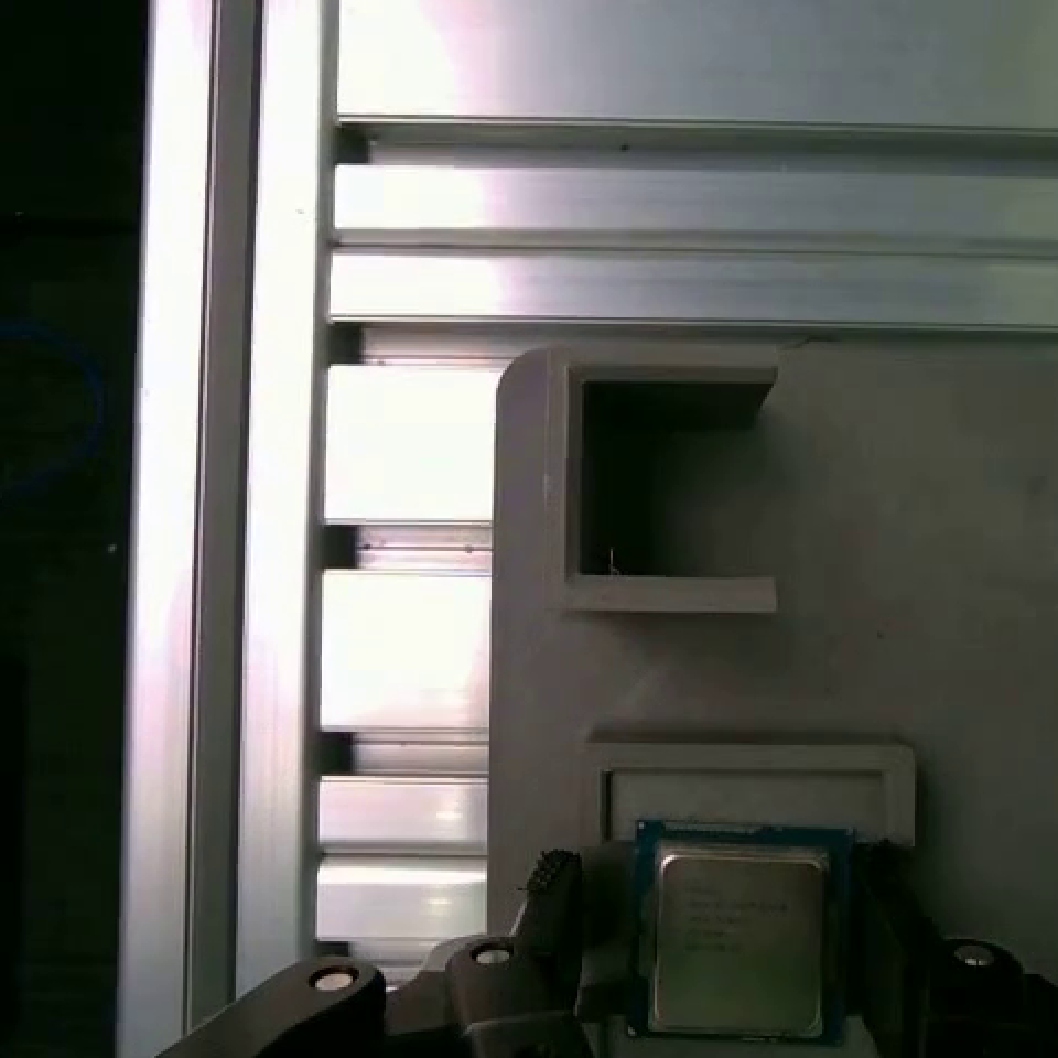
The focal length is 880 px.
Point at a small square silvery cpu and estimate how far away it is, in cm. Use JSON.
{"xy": [741, 904], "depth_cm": 14.7}
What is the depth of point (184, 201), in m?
0.171
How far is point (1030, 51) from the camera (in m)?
0.174
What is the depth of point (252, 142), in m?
0.175
